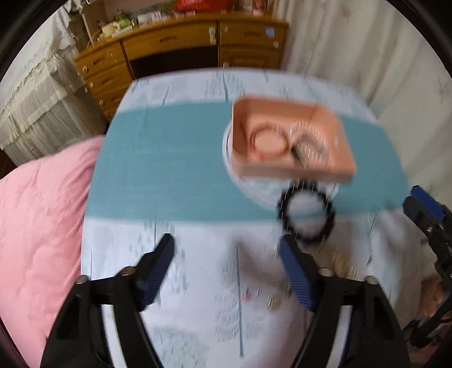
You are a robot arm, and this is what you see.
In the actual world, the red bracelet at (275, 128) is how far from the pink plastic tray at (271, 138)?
23 millimeters
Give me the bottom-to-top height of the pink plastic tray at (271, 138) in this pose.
46 millimeters
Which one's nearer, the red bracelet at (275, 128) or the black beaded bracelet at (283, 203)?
the black beaded bracelet
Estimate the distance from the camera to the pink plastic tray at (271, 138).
260 millimeters
